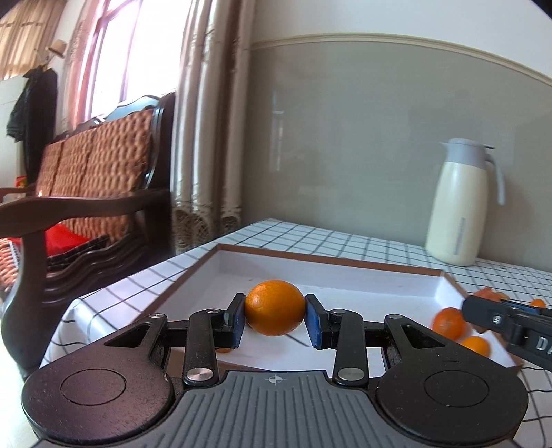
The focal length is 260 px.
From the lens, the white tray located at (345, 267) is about 0.326 m away.
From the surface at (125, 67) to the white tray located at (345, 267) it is 1.487 m.
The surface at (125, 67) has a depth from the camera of 0.994 m.
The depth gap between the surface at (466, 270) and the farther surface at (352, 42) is 0.103 m.
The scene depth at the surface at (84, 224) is 0.809 m.
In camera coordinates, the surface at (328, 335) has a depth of 0.098 m.
